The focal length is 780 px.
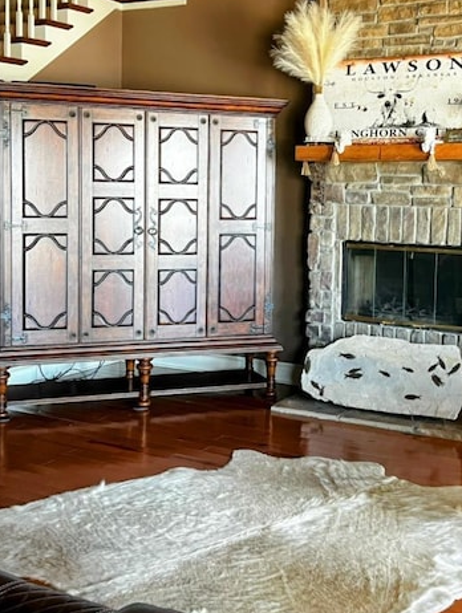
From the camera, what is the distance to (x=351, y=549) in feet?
10.4

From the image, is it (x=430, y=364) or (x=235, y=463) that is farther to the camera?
(x=430, y=364)

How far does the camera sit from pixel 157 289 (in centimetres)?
531

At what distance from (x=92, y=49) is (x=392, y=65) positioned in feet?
7.91

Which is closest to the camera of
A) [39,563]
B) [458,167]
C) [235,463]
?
[39,563]

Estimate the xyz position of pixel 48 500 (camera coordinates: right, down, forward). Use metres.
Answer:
(-0.83, 0.88, 3.71)

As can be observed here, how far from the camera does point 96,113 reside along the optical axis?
5031mm

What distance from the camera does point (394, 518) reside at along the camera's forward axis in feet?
11.4

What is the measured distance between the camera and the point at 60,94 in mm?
4904

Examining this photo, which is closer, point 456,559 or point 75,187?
point 456,559

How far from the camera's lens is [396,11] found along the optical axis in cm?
511

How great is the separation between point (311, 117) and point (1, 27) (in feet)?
8.00

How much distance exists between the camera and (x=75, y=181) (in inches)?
199

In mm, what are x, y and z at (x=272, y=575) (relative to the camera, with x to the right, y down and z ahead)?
(158, 982, 2972)

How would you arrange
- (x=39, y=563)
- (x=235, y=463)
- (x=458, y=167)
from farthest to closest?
(x=458, y=167), (x=235, y=463), (x=39, y=563)

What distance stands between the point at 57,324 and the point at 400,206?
2421 mm

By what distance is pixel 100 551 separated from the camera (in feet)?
10.4

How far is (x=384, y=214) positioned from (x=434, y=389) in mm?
1242

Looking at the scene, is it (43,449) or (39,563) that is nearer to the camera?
(39,563)

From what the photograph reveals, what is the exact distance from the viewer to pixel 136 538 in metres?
3.29

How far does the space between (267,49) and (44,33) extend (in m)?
1.65

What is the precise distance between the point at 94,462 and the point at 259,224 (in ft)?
6.69

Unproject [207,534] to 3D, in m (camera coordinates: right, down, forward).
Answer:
(-0.09, 0.93, 3.32)
